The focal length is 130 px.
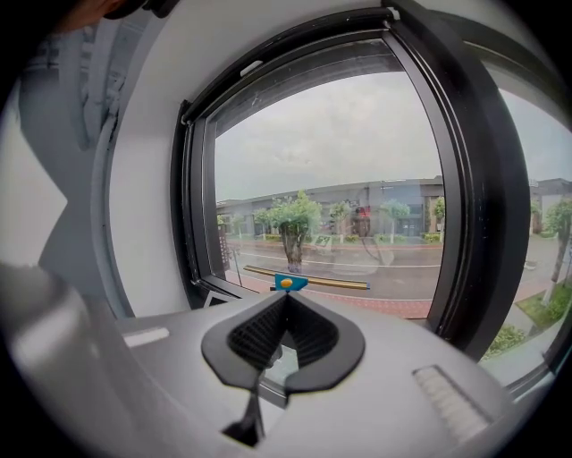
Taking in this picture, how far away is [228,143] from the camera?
445 millimetres

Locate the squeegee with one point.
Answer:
(286, 284)

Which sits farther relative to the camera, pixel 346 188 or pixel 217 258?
pixel 217 258

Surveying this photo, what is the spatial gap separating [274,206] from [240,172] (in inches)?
7.35

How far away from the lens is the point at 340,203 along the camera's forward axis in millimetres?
294

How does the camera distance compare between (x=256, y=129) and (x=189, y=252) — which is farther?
(x=189, y=252)

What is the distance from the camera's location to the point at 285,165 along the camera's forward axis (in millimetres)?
346

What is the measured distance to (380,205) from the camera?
0.830ft

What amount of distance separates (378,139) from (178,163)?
697 millimetres

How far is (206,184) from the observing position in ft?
1.701

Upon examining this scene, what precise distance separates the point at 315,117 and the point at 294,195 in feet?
0.698

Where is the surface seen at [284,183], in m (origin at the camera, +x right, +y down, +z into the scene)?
(-0.013, -0.115, 0.354)

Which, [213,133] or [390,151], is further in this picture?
[213,133]

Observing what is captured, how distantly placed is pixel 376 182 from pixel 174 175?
0.697m

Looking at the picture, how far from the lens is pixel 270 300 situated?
0.289 ft

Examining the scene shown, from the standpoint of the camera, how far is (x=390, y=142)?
0.218 metres

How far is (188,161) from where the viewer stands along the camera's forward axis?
17.66 inches

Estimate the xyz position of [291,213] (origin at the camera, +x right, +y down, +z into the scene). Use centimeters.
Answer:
(0.6, -3.5, 35.5)
